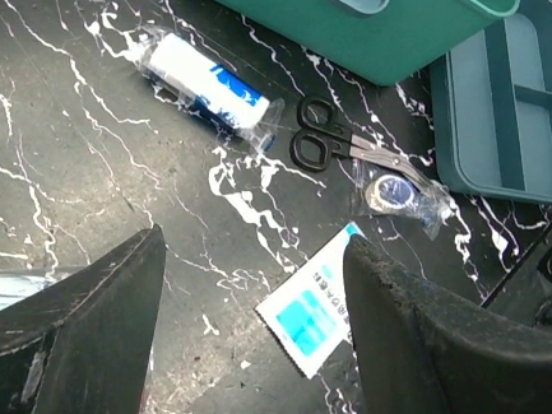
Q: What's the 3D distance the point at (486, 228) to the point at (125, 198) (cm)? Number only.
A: 30
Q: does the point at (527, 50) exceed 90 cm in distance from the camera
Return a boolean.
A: false
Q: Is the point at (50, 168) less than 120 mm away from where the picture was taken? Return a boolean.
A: false
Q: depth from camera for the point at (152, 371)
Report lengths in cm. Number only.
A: 30
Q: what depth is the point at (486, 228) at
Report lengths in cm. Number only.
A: 44
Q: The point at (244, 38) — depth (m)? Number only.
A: 0.38
